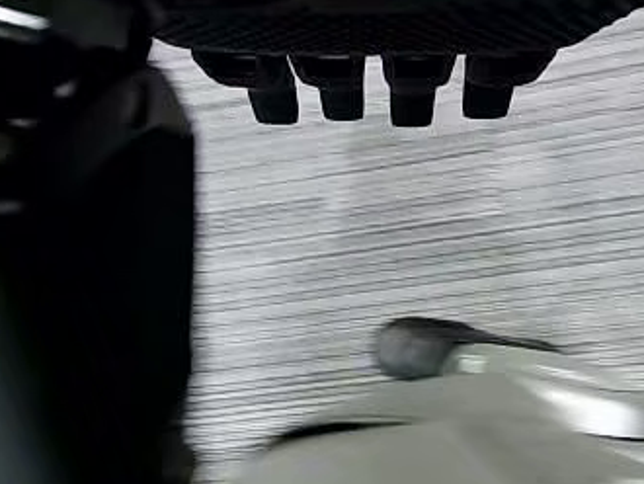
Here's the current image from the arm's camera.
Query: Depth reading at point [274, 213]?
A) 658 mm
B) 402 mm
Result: A
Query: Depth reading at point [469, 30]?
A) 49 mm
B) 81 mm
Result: B
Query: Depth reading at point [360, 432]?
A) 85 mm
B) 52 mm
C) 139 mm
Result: A
